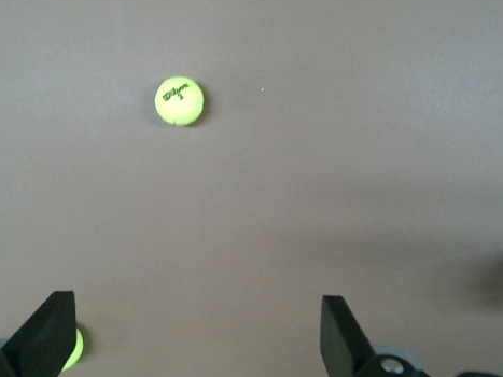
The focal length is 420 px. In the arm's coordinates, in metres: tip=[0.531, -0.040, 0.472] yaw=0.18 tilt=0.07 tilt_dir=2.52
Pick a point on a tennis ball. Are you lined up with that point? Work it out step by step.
Tennis ball: at (180, 99)
Where the gripper would land: (234, 189)
Offset right in the picture ≈ -0.070 m
Offset up in the picture ≈ 0.133 m
Picture right, in the arm's axes = (cos(yaw), sin(yaw)) = (cos(0.18), sin(0.18)) = (0.984, 0.179)
Picture up, in the arm's axes = (-sin(yaw), cos(yaw)) = (-0.179, 0.984)
Move = offset right · picture right + offset up · picture up = -0.070 · (0.984, 0.179) + 0.133 · (-0.179, 0.984) = (-0.093, 0.118) m
New position = tip + move = (0.531, -0.040) + (-0.093, 0.118) = (0.438, 0.078) m
Distance to move = √((-0.093)² + 0.118²) = 0.150 m
Lined up (within 0.02 m)? 0.150 ≥ 0.02, so no
